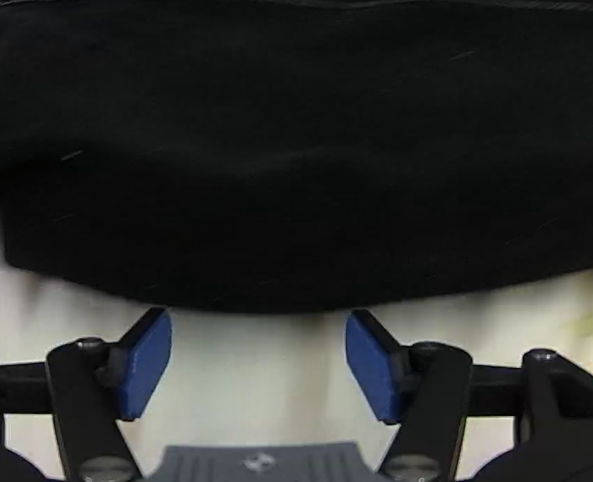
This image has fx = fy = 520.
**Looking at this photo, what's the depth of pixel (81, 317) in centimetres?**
19.6 cm

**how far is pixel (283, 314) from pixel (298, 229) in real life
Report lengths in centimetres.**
3.3 cm

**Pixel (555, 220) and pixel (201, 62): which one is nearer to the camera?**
pixel (555, 220)

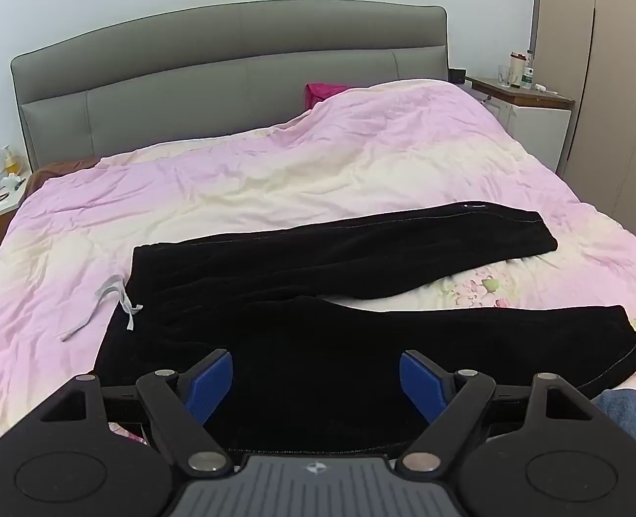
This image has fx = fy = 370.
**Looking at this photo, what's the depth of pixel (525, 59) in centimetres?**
146.9 cm

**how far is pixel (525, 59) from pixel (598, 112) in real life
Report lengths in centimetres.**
57.6 cm

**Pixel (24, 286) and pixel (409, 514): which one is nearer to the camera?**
pixel (409, 514)

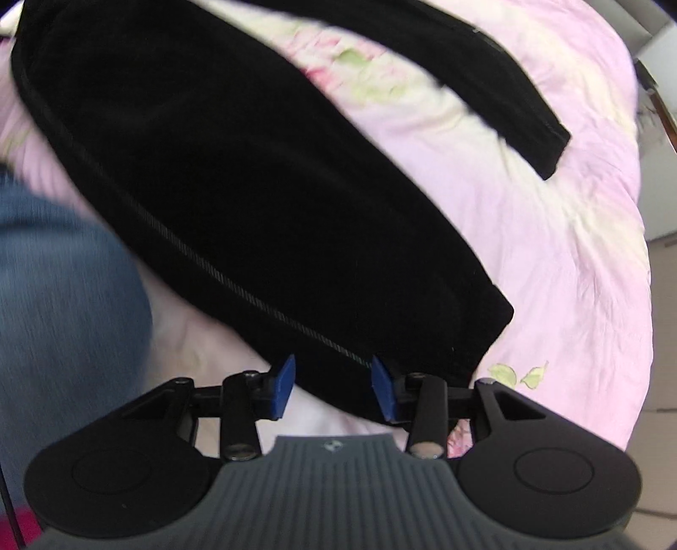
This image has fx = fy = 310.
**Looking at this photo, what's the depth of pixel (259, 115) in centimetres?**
24.0 cm

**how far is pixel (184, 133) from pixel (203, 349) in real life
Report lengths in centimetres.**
18.1 cm

